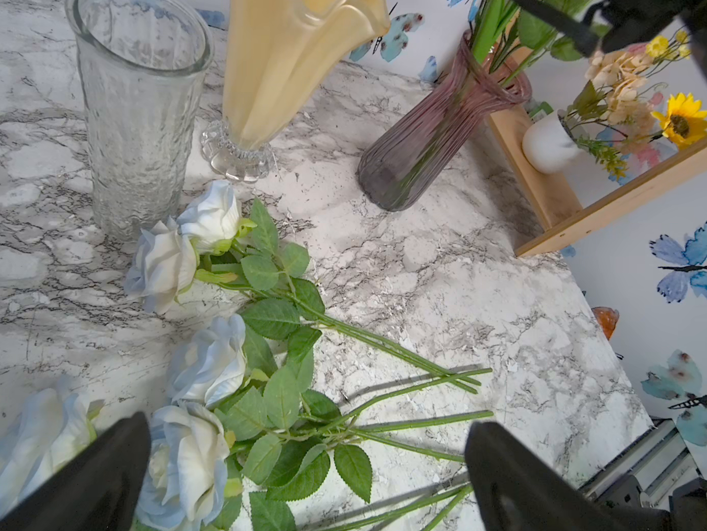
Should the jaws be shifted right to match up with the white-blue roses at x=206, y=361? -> nope
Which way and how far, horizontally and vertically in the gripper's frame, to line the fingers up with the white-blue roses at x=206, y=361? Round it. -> 0.07 meters left, then 0.10 meters down
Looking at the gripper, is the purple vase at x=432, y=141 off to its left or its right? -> right
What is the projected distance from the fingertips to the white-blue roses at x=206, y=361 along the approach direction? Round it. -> about 0.13 meters
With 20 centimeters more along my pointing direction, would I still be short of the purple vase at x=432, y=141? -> yep
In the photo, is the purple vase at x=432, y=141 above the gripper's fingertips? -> yep
